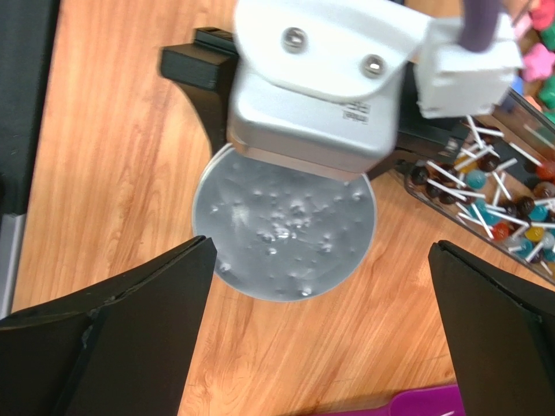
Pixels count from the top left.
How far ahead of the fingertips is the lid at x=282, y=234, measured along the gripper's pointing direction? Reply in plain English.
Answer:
Roughly 1.7 cm ahead of the tips.
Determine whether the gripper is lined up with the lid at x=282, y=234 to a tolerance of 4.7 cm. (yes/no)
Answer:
Yes
